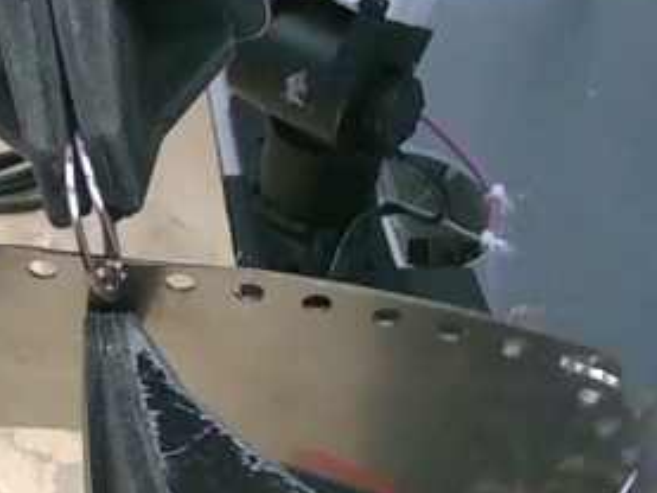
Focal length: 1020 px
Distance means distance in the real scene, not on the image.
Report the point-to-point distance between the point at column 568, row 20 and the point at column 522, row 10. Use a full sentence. A straight line from the point at column 568, row 20 to the point at column 522, row 10 would be 3.1cm long.
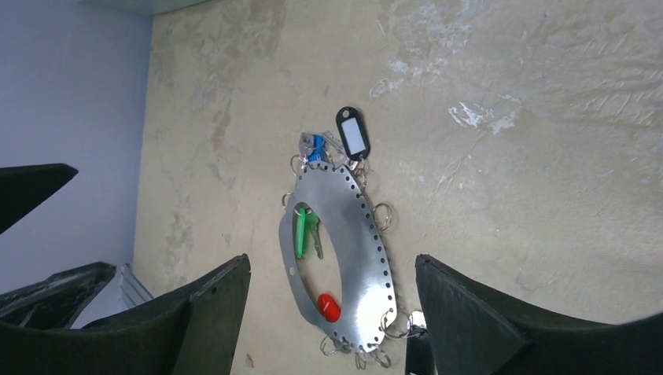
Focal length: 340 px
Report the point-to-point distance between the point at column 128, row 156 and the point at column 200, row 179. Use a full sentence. A straight line from the point at column 128, row 156 to the point at column 200, row 179 would be 27.6cm long.
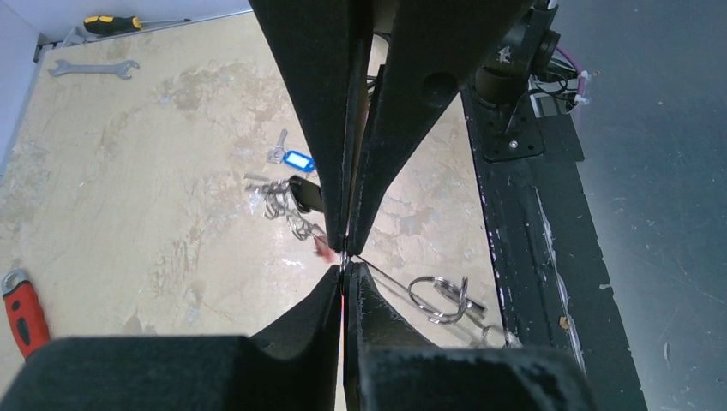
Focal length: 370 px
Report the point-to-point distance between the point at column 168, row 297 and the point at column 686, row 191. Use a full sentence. A straight line from the point at column 168, row 297 to the point at column 686, row 191 would be 61.0cm long.
